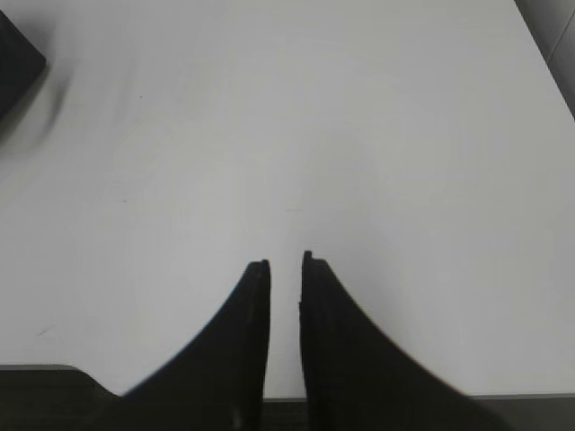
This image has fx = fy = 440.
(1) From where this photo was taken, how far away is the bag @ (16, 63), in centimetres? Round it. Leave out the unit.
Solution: 44
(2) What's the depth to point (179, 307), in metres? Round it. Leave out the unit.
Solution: 0.34
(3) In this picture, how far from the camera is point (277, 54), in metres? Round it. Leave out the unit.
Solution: 0.50
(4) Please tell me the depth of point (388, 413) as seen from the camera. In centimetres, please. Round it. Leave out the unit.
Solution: 6
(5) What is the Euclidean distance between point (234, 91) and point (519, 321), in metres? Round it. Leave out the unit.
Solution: 0.34
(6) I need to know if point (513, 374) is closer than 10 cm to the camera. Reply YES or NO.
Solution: NO
